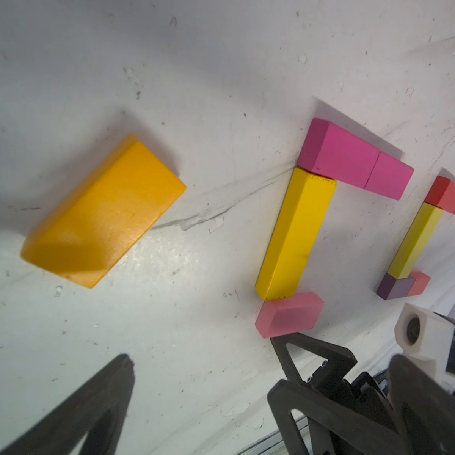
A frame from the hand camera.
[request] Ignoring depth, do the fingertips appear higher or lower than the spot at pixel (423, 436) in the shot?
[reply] In the shot, the fingertips appear higher than the spot at pixel (423, 436).
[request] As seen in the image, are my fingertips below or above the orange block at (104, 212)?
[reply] The fingertips appear below the orange block at (104, 212) in the image.
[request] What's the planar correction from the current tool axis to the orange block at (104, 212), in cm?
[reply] Move 6.4 centimetres to the left and 4.6 centimetres up.
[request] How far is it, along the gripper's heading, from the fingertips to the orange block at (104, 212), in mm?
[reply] 31 millimetres.
